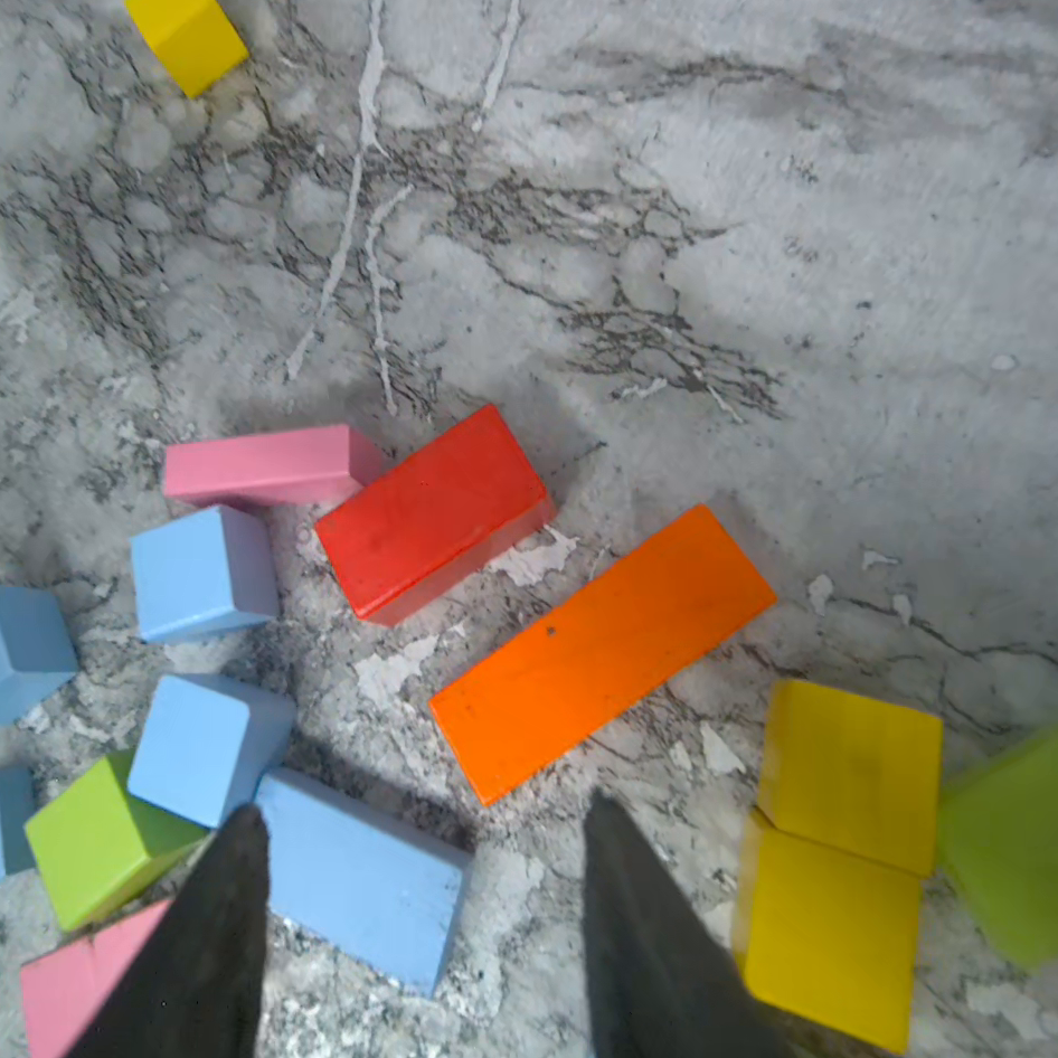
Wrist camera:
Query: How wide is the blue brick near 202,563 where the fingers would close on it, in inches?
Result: Around 1.6in, I'd say.
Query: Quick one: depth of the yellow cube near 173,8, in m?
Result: Roughly 0.293m.
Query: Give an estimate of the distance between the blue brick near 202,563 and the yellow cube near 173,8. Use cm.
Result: That's roughly 20.5cm.
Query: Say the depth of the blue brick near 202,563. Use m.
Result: The blue brick near 202,563 sits about 0.220m away.
